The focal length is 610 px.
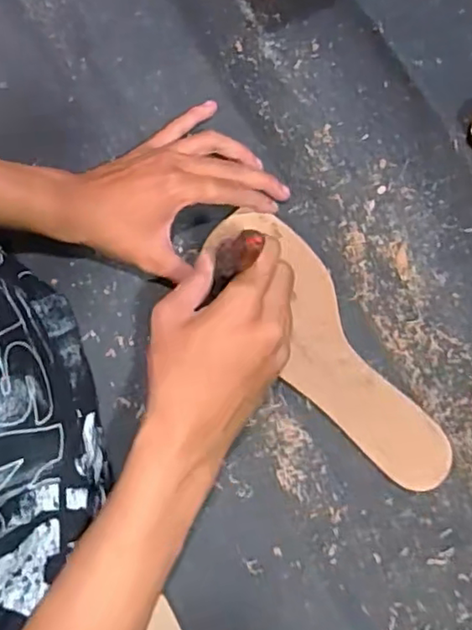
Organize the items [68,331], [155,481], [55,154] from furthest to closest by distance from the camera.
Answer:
[55,154], [68,331], [155,481]

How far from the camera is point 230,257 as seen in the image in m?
0.381

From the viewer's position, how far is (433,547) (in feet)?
1.525

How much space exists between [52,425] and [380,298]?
27.7 centimetres

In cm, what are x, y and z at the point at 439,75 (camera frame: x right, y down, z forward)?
(17.2, -20.3, 50.1)

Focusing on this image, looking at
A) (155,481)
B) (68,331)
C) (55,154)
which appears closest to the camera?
(155,481)

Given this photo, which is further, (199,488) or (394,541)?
(394,541)

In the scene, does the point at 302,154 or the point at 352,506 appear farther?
the point at 302,154

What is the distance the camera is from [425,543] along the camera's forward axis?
465 millimetres

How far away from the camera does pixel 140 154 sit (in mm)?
460

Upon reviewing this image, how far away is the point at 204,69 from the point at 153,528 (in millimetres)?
360

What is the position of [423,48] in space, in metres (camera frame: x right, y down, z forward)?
(0.161, -0.229, 0.505)

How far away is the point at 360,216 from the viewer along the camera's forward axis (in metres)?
0.512

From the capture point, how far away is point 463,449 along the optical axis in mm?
482

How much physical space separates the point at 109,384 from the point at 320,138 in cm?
27.3

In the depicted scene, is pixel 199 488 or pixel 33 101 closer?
pixel 199 488

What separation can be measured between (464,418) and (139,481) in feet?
0.871

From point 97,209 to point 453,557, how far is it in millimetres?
357

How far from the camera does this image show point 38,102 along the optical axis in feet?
1.622

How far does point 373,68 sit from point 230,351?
1.009 feet

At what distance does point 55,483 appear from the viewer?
1.174 ft

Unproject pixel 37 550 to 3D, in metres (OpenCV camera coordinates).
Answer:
(-0.112, 0.129, 0.354)

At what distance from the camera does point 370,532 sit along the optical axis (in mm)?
463
